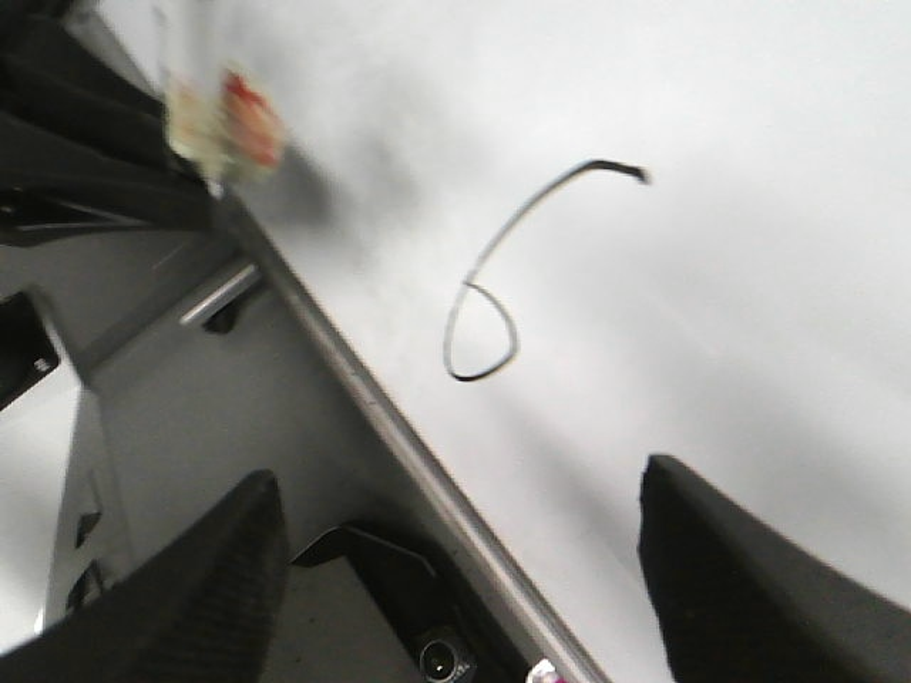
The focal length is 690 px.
How far in front of the tool tip does the short thin dark stroke sit along the gripper's axis, ignoring sideways offset, in metres? Leave out the unit.
Answer:
0.161
What's the horizontal offset of the short thin dark stroke from the tool tip in this view, in metres? Leave out the unit. Use signs: + is right.
Answer:
0.005
